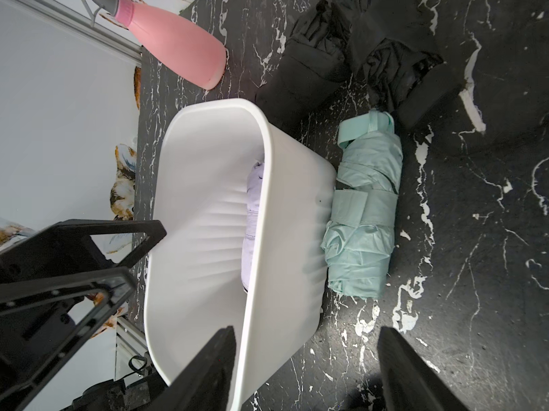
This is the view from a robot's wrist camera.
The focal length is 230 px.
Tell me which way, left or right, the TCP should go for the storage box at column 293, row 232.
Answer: Left.
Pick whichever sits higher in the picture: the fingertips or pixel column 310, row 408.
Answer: The fingertips.
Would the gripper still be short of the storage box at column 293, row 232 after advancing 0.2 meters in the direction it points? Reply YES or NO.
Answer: NO.
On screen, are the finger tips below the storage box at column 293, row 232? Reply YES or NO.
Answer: YES.
